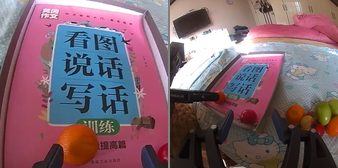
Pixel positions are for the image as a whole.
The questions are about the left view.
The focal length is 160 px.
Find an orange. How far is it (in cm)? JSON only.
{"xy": [77, 145], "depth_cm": 13.5}
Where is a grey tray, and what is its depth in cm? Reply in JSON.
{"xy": [2, 94], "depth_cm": 14.2}
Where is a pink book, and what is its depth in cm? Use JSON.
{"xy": [94, 74], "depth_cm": 20.4}
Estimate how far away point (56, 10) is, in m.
0.235
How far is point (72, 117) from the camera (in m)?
0.174
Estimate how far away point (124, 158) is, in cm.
17.3
